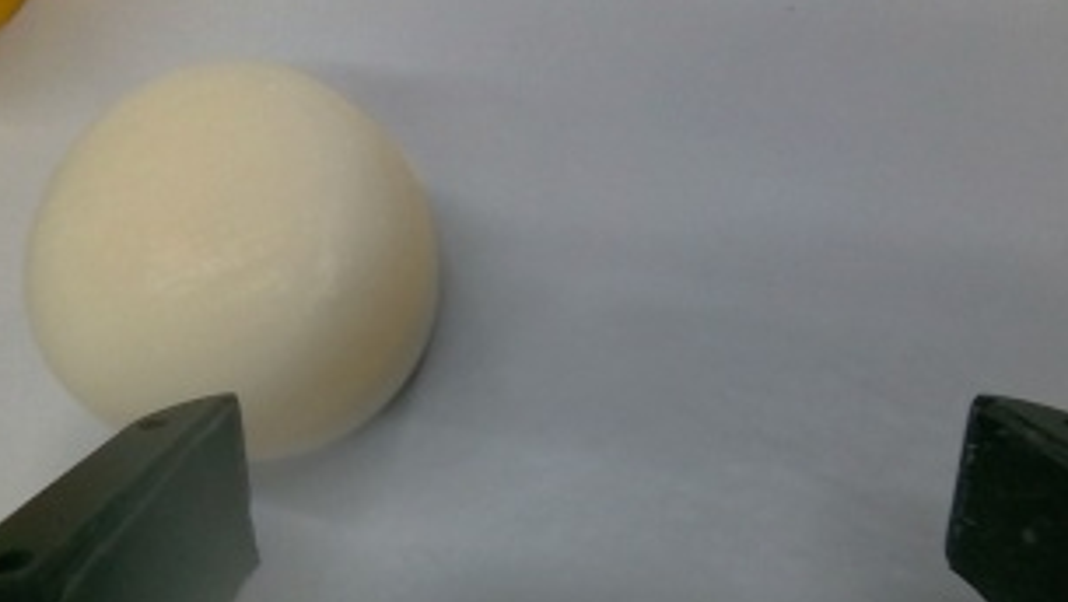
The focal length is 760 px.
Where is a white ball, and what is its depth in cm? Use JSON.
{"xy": [232, 278], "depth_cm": 11.3}
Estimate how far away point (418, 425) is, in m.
0.142
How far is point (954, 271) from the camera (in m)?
0.129
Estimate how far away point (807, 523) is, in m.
0.125
